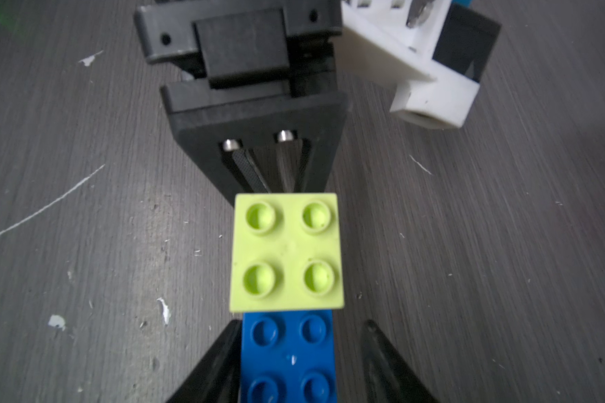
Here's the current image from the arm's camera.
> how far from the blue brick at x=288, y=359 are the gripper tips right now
0.023 meters
